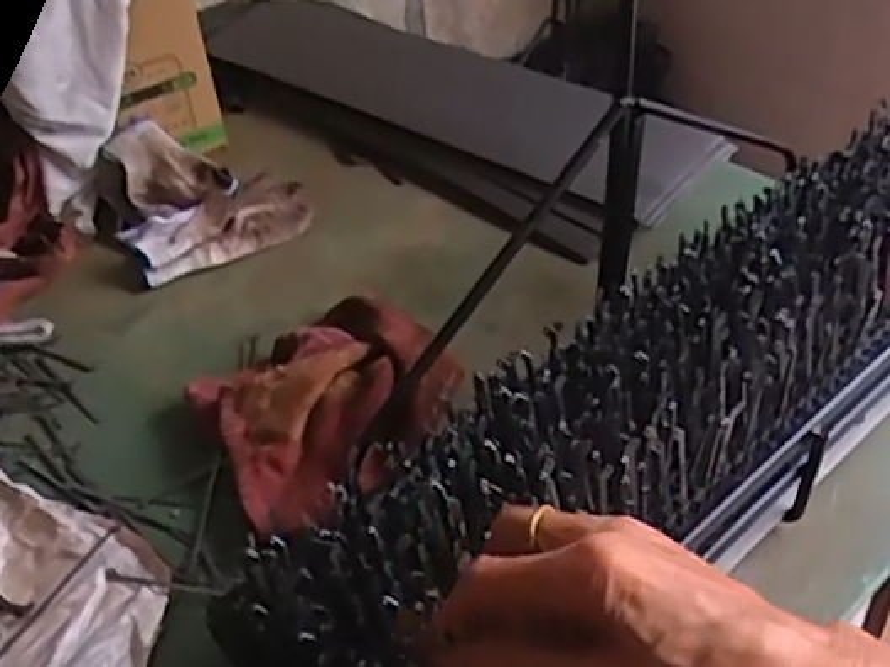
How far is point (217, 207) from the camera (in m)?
0.867
